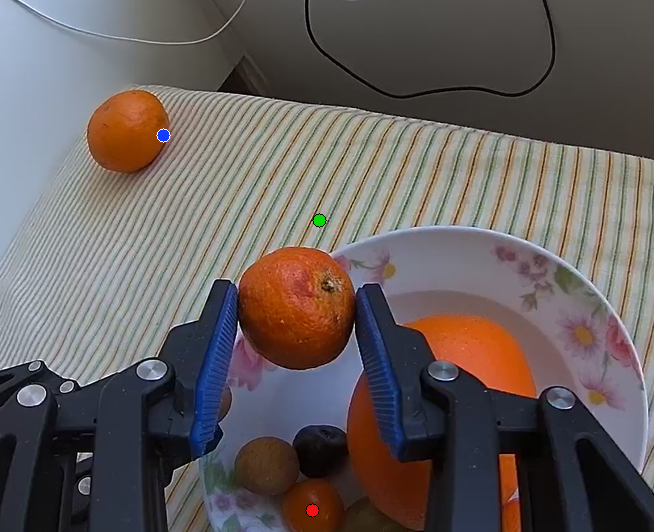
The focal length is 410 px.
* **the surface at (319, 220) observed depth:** 22.2cm
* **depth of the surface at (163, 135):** 28.6cm
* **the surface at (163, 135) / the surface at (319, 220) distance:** 15.8cm
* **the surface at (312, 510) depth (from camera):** 13.6cm
